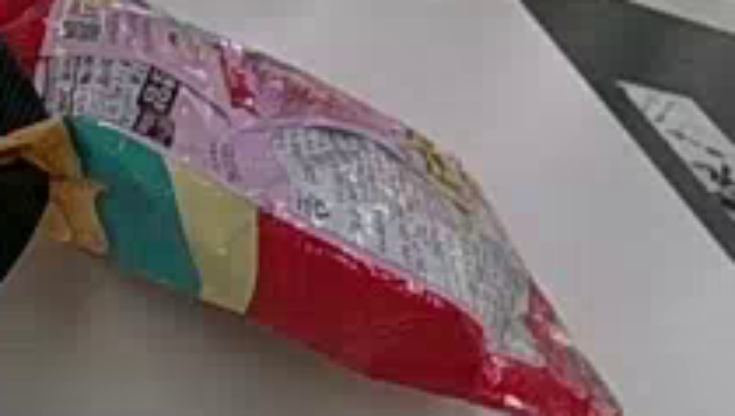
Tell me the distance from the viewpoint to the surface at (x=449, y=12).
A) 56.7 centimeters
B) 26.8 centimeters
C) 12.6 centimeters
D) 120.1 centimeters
A
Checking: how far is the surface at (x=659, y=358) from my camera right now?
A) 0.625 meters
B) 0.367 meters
B
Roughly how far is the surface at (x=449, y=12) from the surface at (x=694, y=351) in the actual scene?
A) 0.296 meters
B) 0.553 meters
A
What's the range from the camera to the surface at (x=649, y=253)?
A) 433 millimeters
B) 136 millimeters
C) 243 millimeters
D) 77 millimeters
A
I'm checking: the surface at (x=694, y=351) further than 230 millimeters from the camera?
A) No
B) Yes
B
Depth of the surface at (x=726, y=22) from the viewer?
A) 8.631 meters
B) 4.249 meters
B
